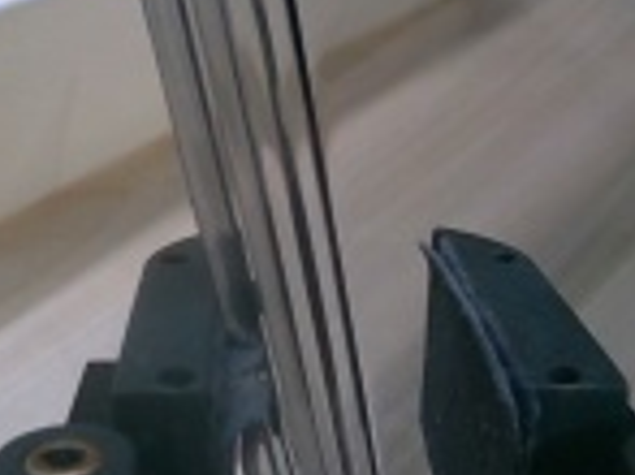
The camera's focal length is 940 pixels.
1. Compute the depth of point (x=209, y=53) in camera coordinates. Round it. Say it as you would aloud.
Eight centimetres.
2. I need to know which of point (x=533, y=472) and point (x=15, y=187) is farther from the camera.
Point (x=15, y=187).
3. Is the distance from the camera to point (x=183, y=28) smaller than the distance from the camera to point (x=32, y=239)?
Yes.
4. how far is point (x=32, y=239) from point (x=209, y=53) in real life
Round it. Say it as you would aloud.
Eighteen centimetres.
5. Compared with point (x=231, y=110), is point (x=79, y=161) closer to the camera?
No.
6. From point (x=15, y=187), how far is point (x=79, y=161)? Round it. Say it as you would aloud.
Two centimetres.
